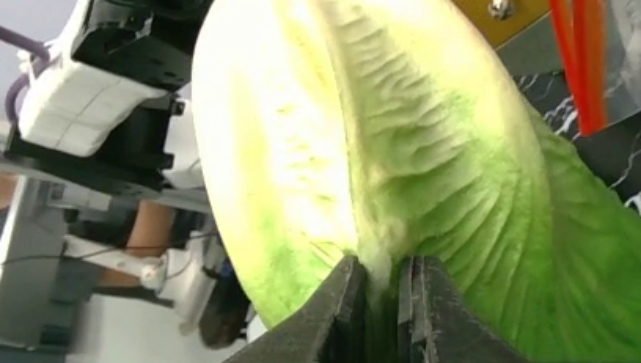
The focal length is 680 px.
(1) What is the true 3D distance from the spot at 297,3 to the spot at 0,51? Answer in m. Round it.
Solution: Just about 0.70m.
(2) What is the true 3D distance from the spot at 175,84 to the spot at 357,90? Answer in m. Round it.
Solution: Just about 0.25m.
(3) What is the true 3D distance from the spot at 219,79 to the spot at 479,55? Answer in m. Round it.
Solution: Just about 0.07m.
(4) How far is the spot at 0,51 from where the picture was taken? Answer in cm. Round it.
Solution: It's roughly 78cm from the lens.
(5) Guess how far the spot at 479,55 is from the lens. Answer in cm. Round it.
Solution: Somewhere near 16cm.
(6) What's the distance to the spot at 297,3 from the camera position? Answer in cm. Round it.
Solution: 17cm or so.
